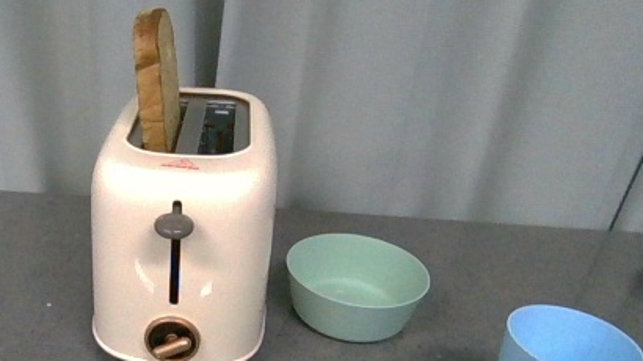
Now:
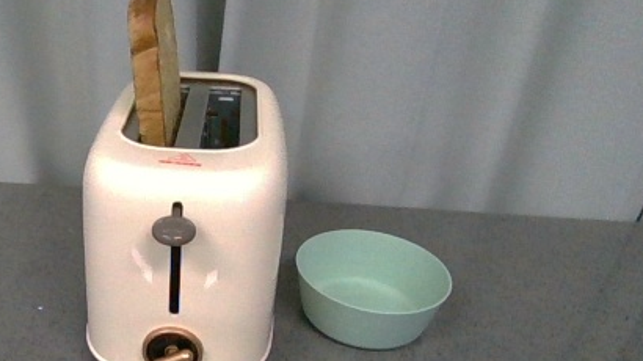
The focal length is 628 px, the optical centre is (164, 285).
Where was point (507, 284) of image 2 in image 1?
[485, 285]
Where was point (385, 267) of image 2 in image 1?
[370, 268]
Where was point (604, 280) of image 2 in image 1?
[576, 281]
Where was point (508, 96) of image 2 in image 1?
[486, 111]
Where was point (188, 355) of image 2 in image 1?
[187, 342]
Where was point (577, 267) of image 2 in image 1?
[552, 270]
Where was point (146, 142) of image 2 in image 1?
[149, 148]
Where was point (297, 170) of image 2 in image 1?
[288, 178]
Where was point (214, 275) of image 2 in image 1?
[210, 268]
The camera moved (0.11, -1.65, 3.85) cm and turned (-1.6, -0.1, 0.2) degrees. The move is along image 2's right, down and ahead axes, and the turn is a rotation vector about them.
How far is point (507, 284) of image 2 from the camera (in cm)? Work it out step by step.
Match in image 1: (485, 285)
Lens distortion: small
Corrected for the turn = (485, 285) rotated by (1.6, 0.1, -0.2) degrees = (486, 266)
Parallax in x = 486 - 507 = -21 px
Pixels from centre = 486 - 164 = 322 px
Depth = (focal length * move right - pixels from centre * move ahead) / parallax = (628 * 0.11 - 322 * 3.85) / (-21) = (69.08 - 1239.7) / (-21) = -1170.62 / (-21) = 55.7 cm
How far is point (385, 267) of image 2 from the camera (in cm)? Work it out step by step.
Match in image 1: (370, 268)
Lens distortion: small
Corrected for the turn = (370, 268) rotated by (1.6, 0.1, -0.2) degrees = (371, 250)
Parallax in y = 250 - 267 = -17 px
Pixels from centre = 250 - 285 = -35 px
Depth = (focal length * move down - pixels from centre * move ahead) / parallax = (628 * (-1.65) - (-35) * 3.85) / (-17) = (-1036.2 - (-134.75)) / (-17) = -901.45 / (-17) = 53.0 cm
